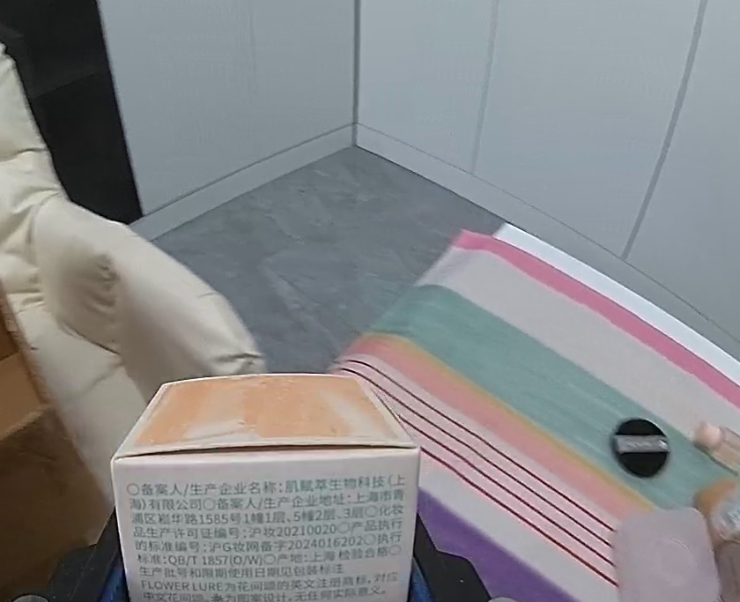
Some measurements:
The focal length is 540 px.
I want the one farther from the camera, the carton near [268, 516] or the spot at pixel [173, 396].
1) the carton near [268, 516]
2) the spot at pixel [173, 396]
2
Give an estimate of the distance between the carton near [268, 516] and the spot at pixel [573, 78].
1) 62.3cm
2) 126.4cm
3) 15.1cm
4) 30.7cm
2
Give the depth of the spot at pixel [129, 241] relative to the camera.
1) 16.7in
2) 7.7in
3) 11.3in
1
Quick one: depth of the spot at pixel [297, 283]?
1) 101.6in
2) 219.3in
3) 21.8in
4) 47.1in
4
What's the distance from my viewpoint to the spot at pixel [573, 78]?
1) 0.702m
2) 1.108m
2
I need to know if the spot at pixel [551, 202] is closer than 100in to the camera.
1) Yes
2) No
1
